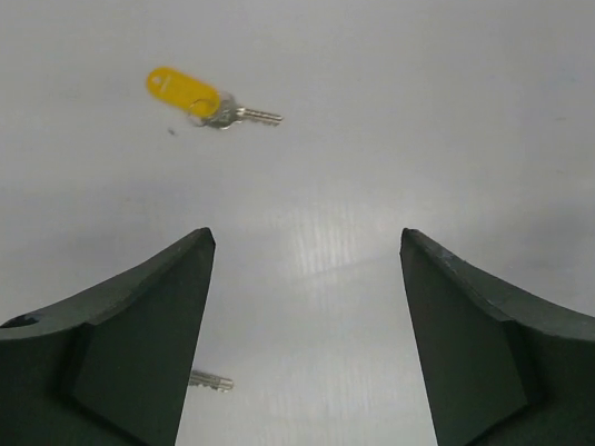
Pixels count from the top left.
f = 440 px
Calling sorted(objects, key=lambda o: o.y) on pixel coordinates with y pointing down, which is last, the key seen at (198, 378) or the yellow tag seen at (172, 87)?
the key

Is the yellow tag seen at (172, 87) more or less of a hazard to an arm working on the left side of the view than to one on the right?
more

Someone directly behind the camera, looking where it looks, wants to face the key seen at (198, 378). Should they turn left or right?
left

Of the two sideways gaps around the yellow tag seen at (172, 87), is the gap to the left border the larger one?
no

